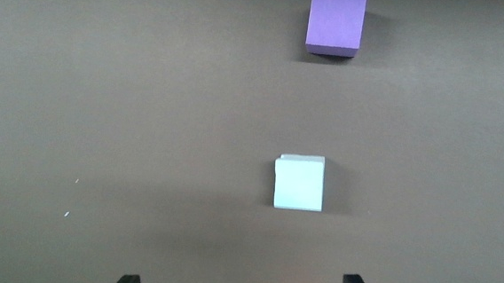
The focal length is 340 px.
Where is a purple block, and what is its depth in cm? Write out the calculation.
Pixel: (337, 11)
Endpoints: (309, 19), (362, 26)
Size in pixels = √((362 − 309)² + (26 − 19)²) = 53 px
Actual size ≈ 6.0 cm
Distance = focal length × actual size / size in pixels = 340 × 6.0 / 53 = 38.5 cm
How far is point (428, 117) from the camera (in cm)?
43.6
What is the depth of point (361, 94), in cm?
44.7
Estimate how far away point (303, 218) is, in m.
0.486
